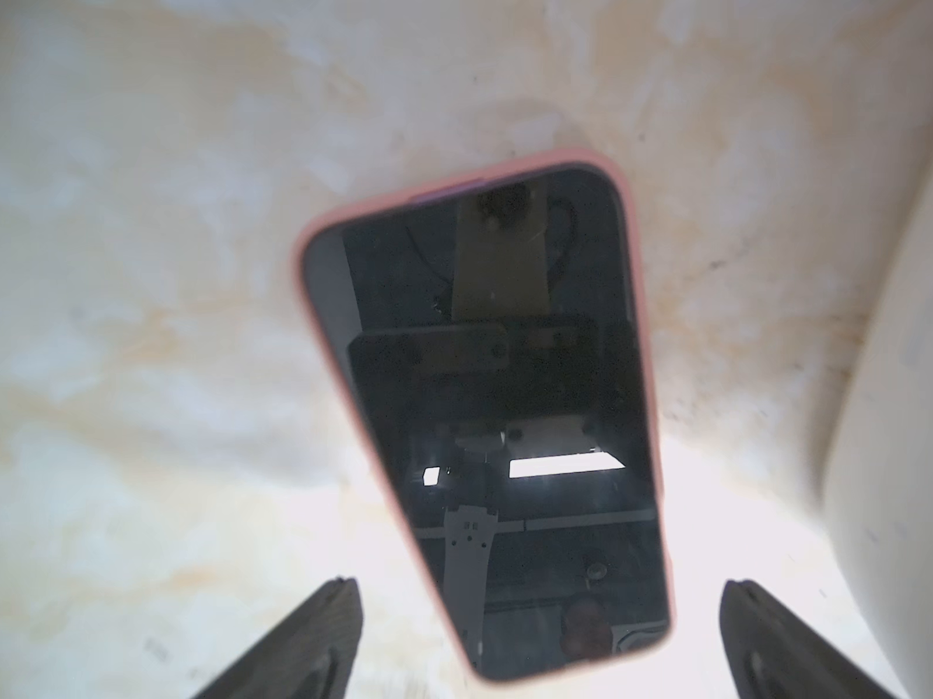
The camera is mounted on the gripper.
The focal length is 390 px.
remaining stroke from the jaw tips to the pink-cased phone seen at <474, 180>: 3cm
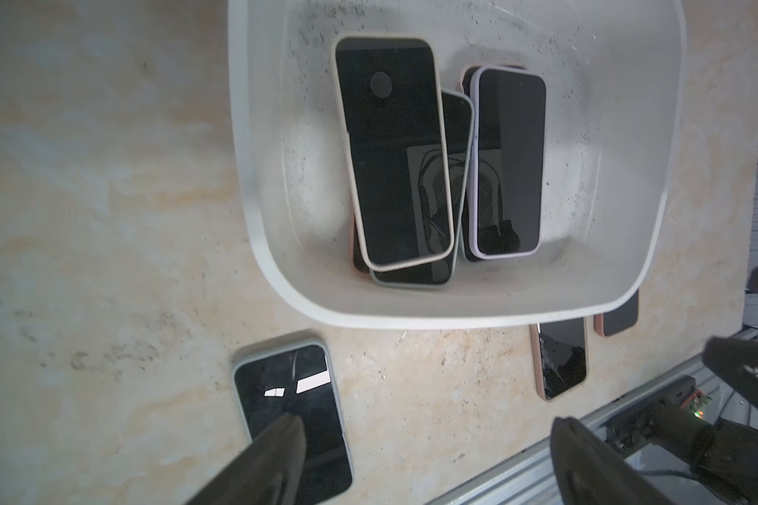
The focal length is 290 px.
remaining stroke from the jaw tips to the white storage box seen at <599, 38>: 29cm
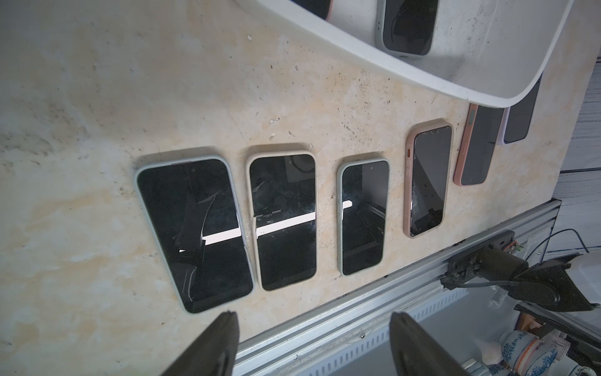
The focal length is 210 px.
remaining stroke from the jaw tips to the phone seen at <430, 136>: 22cm
